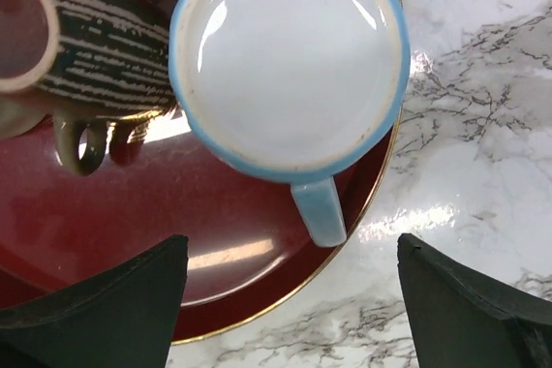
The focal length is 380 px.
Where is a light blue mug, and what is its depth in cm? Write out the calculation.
Position in the image: (290, 49)
Edge pixels: (181, 103), (400, 103)
Size in the image = 400 - 181 = 219 px
True size ≈ 7.1 cm
Distance from the camera = focal length × true size / size in the image = 380 × 7.1 / 219 = 12.3 cm
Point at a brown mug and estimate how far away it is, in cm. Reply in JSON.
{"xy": [81, 51], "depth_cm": 12.9}
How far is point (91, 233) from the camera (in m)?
0.225
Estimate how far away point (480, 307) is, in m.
0.078
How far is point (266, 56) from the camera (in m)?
0.119
